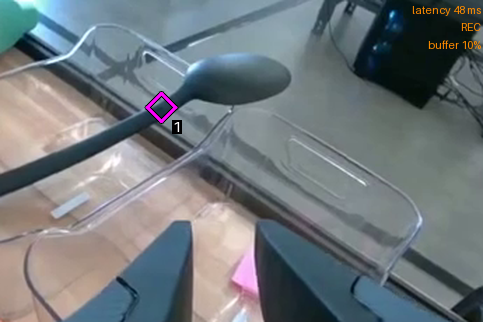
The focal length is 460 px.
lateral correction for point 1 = Left
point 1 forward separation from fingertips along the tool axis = 29.6 cm
